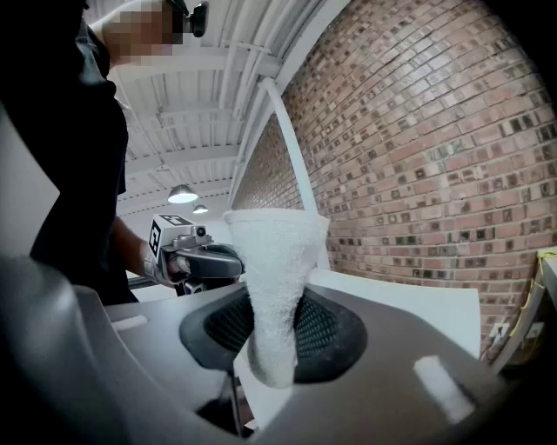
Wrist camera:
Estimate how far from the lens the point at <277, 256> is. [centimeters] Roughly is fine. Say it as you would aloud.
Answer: Eight centimetres.
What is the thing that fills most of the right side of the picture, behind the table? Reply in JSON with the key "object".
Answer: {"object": "brick wall"}
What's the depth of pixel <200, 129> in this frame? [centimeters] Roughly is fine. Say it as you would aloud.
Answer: One hundred sixty-six centimetres.
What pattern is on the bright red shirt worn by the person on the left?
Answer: The person's shirt isn't bright red; it is dark.
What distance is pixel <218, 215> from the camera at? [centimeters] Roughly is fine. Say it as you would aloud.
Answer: Four hundred fifty-nine centimetres.
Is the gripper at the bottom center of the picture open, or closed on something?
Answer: It is closed on a white object, holding it between its dark fingertips.
